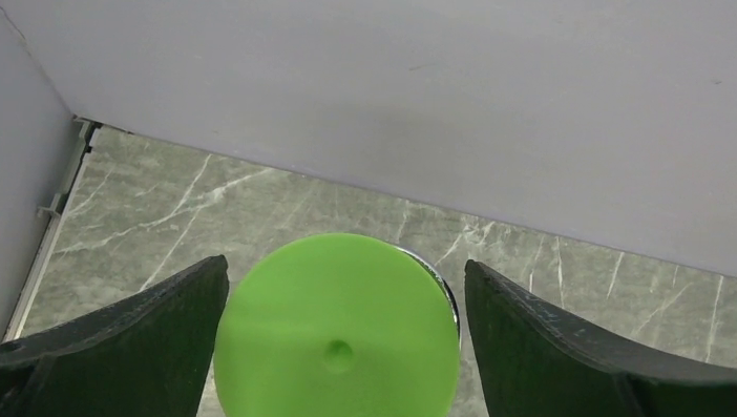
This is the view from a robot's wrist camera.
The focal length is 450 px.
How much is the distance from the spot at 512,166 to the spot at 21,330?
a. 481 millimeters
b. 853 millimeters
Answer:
a.
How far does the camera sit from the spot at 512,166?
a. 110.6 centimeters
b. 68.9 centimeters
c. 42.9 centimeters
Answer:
c.
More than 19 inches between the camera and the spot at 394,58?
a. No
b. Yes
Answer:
a.
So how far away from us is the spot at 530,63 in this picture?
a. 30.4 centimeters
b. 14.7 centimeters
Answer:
a.
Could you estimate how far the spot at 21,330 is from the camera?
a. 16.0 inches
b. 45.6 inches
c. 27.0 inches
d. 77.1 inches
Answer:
a.
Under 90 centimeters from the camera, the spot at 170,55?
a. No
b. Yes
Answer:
b.
